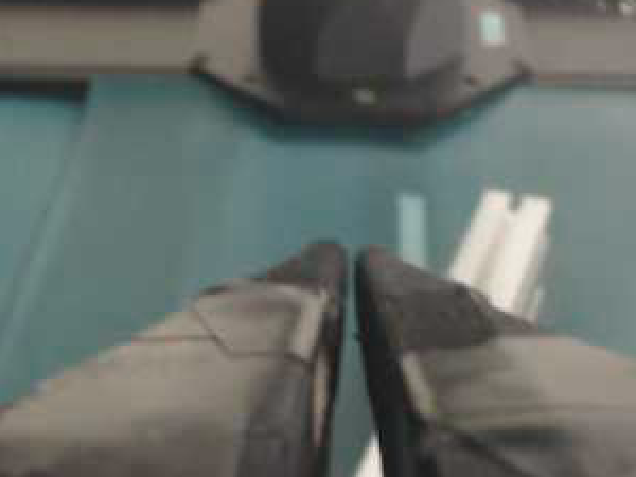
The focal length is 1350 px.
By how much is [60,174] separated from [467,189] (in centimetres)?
19.2

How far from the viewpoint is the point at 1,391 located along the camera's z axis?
1.709ft

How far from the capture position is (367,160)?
643mm

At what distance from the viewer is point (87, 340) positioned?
54.1cm

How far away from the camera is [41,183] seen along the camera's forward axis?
25.05 inches

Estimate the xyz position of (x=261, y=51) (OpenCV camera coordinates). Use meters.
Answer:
(-0.029, -0.095, 0.688)

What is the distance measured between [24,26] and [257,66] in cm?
14.2

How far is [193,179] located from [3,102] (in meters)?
0.129

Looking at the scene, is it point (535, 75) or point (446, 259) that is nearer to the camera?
point (446, 259)

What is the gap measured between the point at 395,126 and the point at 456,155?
0.119 feet

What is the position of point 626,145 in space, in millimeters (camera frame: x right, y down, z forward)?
(151, -46, 654)

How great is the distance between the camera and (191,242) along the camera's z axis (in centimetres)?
59.3

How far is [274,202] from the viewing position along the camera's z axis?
2.023 feet

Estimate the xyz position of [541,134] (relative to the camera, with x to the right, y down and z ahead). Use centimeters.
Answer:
(11.0, -5.1, 66.0)

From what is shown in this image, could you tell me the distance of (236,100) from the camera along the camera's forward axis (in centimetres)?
68.1

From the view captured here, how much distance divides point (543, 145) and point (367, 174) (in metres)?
0.090

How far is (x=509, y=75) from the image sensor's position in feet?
2.229

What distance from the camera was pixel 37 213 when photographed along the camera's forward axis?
620mm

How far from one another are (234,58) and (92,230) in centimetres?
13.5
